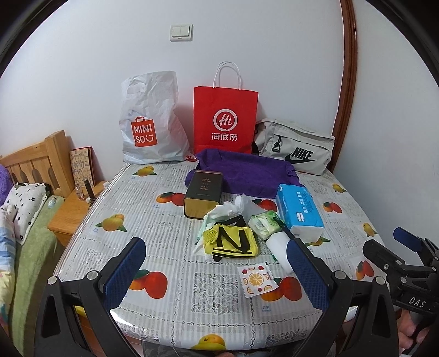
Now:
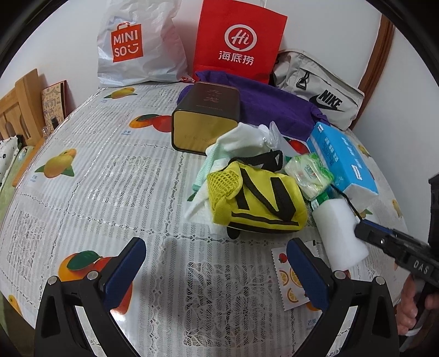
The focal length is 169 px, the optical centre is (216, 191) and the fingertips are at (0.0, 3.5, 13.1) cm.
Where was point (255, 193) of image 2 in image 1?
[227, 239]
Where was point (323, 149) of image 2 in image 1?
[282, 203]
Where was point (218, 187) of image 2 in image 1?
[206, 237]
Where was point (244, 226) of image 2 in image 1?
[220, 255]
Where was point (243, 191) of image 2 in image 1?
[221, 238]
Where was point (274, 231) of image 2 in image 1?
[239, 257]
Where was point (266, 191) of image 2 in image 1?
[235, 237]
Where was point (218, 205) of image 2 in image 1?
[206, 245]
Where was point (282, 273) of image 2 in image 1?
[244, 279]
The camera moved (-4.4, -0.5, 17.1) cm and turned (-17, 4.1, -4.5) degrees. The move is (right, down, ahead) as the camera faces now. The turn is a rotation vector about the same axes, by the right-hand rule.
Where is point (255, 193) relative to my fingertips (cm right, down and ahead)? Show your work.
Match in image 1: (227, 239)
Lens distortion: small
With the camera's turn undone = (227, 239) rotated by (17, -4.1, 4.5) degrees = (213, 188)
Disparity in x = 213 − 255 = -42 px
Pixels from centre = 213 − 216 = -3 px
Depth = (focal length × move right − pixels from centre × move ahead) / disparity = (169 × (-4.4) − (-3) × 17.1) / (-42) = (-743.6 − (-51.3)) / (-42) = -692.3 / (-42) = 16.5 cm
Right of the camera = (x − centre x) × depth / focal length = (255 − 216) × 16.5 / 169 = 3.8 cm
Down from the camera = (y − centre y) × depth / focal length = (193 − 191) × 16.5 / 169 = 0.2 cm
From the fingertips = (right, down, depth) − fingertips = (3.8, 0.2, 16.5) − (0.0, 3.5, 13.1) = (3.8, -3.3, 3.4) cm
Would the fingertips close on that exact spot? no
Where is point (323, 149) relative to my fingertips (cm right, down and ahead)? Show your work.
Match in image 1: (282, 203)
Lens distortion: too large to triangulate
Estimated depth ≈ 23.9 cm
Right of the camera ≈ 18.1 cm
Down from the camera ≈ -7.0 cm
From the fingertips = (right, down, depth) − fingertips = (18.1, -7.0, 23.9) − (0.0, 3.5, 13.1) = (18.1, -10.5, 10.8) cm
Would the fingertips close on that exact spot? no
